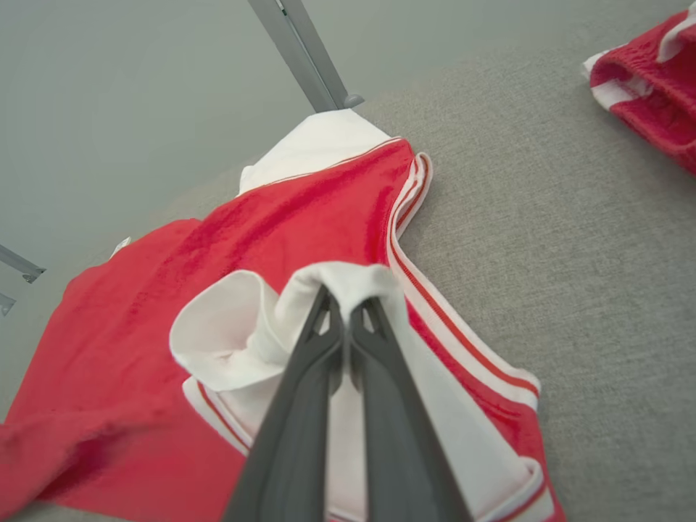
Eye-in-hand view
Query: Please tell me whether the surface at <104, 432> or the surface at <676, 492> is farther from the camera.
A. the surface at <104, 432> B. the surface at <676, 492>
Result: A.
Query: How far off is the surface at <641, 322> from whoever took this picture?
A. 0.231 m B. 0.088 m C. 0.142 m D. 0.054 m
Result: C.
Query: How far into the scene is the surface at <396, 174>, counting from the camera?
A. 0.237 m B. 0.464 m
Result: A.
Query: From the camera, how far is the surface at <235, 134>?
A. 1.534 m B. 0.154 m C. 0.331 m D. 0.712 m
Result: D.
